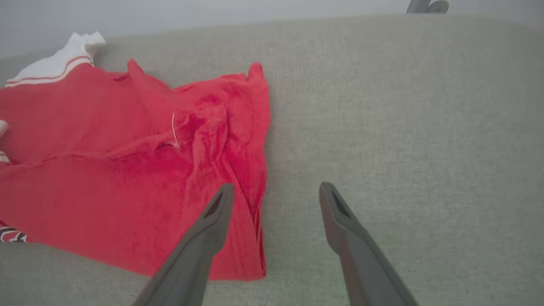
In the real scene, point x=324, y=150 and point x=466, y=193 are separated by 11.6 cm, point to point.
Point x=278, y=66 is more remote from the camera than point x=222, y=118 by 6.1 cm.
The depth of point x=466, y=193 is 16.2 cm.
